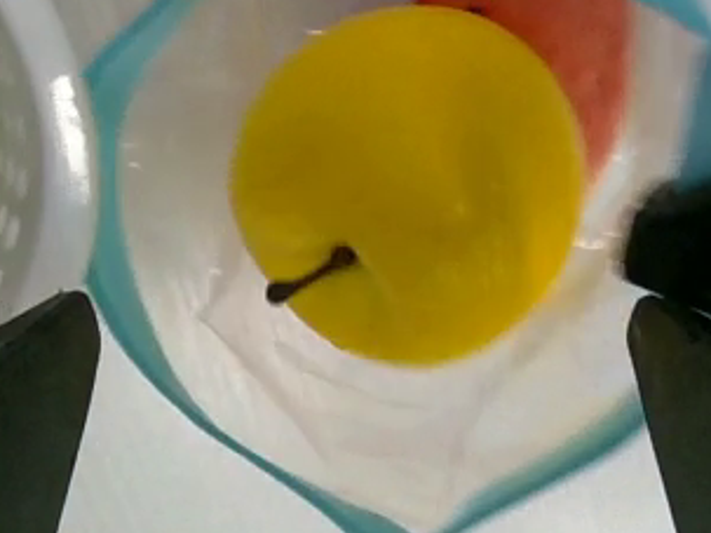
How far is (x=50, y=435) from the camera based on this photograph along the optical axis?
0.129 metres

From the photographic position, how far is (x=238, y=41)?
276 millimetres

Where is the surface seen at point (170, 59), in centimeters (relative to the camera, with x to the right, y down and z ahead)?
(-5.5, -6.2, 27.0)

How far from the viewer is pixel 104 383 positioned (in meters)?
0.286

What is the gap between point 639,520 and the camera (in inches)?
15.19

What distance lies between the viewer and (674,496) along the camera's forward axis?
0.433ft

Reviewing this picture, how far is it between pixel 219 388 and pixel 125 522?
52mm

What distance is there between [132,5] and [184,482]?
151 millimetres

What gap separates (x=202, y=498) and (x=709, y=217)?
22.1 cm

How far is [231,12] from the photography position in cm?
27.3

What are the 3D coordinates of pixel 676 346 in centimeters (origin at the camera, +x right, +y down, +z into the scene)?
(4.6, 1.1, 13.0)

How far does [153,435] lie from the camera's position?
296 millimetres

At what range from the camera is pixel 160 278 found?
0.931 ft

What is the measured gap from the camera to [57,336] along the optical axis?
13.0cm

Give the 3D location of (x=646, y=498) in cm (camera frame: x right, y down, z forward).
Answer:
(12.1, 9.6, 38.4)
